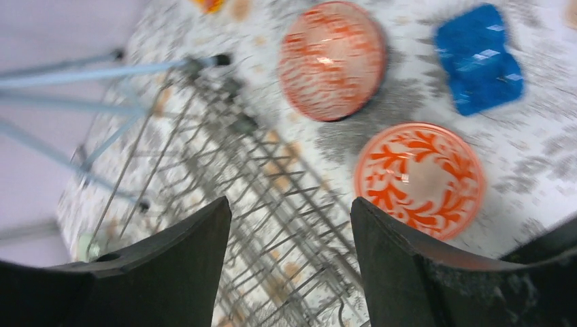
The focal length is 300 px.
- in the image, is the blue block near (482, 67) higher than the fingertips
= Yep
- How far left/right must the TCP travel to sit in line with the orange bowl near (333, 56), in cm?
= right 5.0
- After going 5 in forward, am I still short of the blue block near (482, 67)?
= Yep
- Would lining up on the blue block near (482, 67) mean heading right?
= Yep
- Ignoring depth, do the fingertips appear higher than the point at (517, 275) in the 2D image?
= Yep
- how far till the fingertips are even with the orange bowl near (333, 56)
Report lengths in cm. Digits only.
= 23.6
